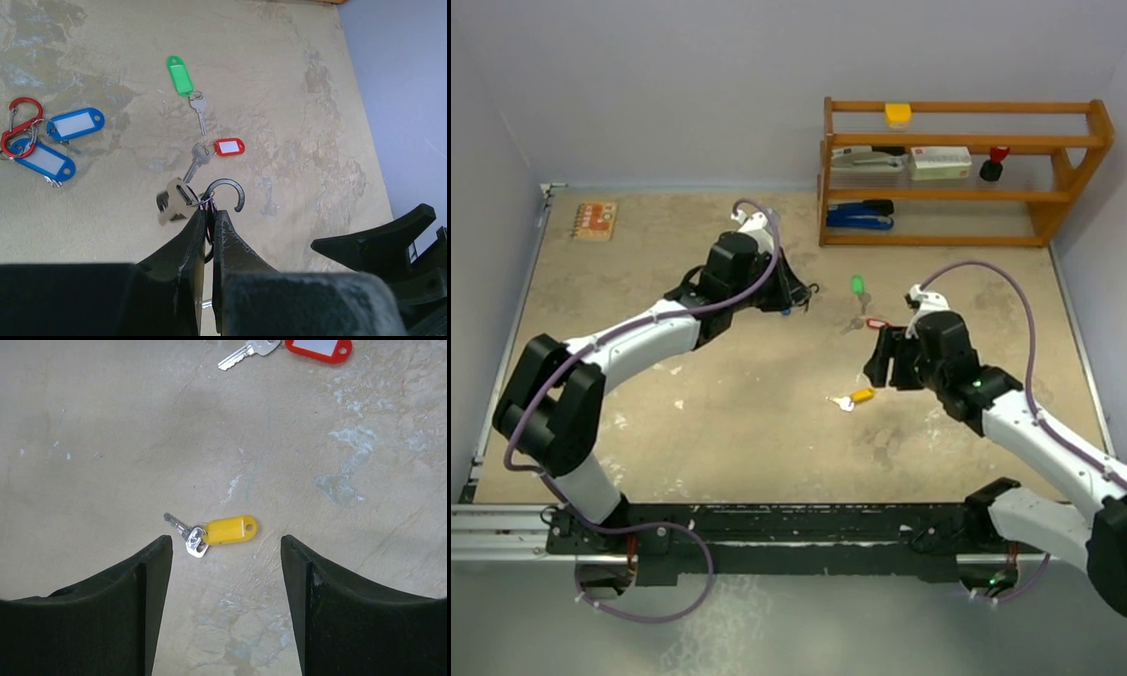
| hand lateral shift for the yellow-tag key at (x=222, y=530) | Left by 0.4 cm |
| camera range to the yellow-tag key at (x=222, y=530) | 23.3 cm |
